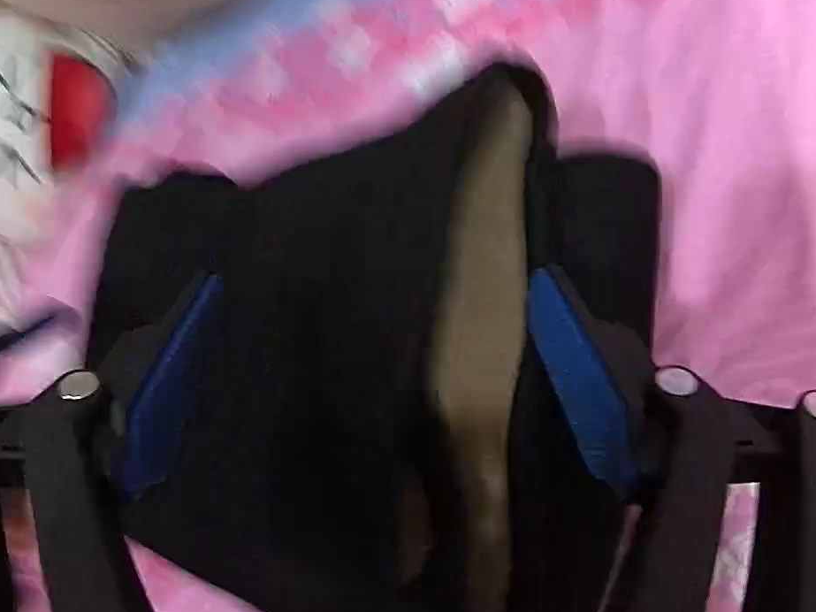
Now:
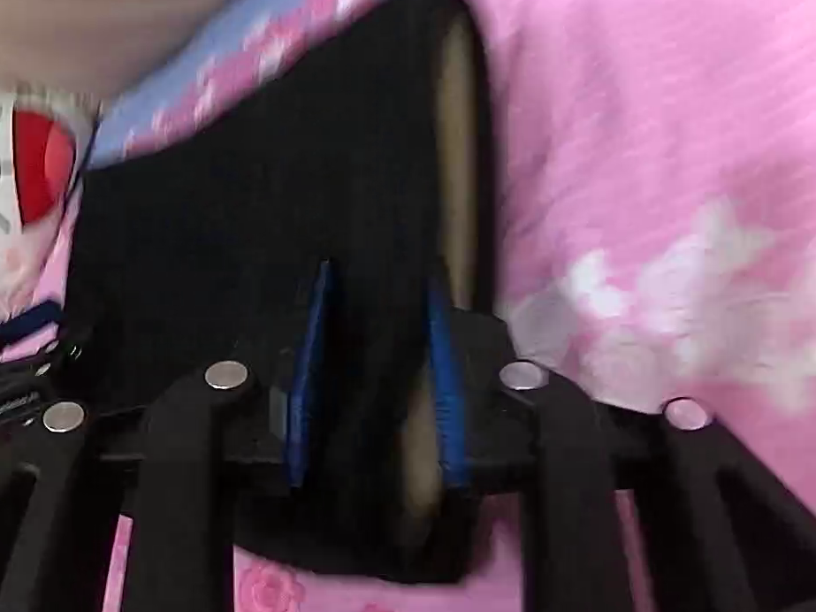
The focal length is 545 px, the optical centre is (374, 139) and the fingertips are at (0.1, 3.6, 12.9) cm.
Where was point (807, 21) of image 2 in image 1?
out of view
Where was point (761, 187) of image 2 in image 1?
out of view
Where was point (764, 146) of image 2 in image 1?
out of view
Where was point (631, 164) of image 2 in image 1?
[814, 337]
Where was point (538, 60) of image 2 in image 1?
[709, 173]
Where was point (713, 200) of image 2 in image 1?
out of view
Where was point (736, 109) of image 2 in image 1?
out of view
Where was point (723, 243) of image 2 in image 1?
out of view
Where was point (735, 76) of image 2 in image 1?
out of view
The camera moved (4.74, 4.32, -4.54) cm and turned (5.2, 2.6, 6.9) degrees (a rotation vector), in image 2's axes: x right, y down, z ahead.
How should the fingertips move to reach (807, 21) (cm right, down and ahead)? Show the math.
Same point in image 1: out of view, so can't triangulate
Depth ≈ 12.7 cm
Right of the camera ≈ 13.5 cm
Down from the camera ≈ -3.7 cm
From the fingertips = (right, down, depth) - fingertips = (13.5, -3.7, 12.7) - (0.1, 3.6, 12.9) = (13.4, -7.3, -0.2) cm
Between the fingers? no
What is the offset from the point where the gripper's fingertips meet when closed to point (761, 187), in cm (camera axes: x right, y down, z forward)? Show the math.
Same point in image 1: out of view, so can't triangulate
Depth ≈ 12.0 cm
Right of the camera ≈ 10.5 cm
Down from the camera ≈ 1.3 cm
From the fingertips = (right, down, depth) - fingertips = (10.5, 1.3, 12.0) - (0.1, 3.6, 12.9) = (10.4, -2.3, -0.9) cm
Between the fingers? no
